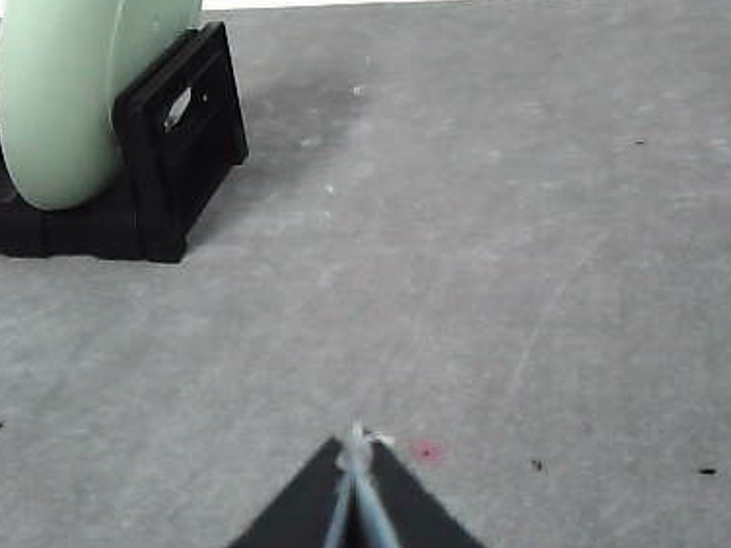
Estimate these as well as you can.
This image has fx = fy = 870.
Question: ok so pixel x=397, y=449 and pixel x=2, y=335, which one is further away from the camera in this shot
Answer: pixel x=2, y=335

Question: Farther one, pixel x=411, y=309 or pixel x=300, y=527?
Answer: pixel x=411, y=309

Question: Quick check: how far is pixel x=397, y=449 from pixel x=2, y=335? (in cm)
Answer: around 18.5 centimetres

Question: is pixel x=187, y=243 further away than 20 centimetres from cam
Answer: yes

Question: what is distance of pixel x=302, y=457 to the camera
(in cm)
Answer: around 29.7 centimetres

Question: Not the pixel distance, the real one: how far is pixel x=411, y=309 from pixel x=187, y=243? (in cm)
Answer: around 12.6 centimetres

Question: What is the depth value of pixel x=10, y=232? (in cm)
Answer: around 42.3 centimetres

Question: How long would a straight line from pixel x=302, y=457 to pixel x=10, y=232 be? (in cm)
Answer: around 21.2 centimetres

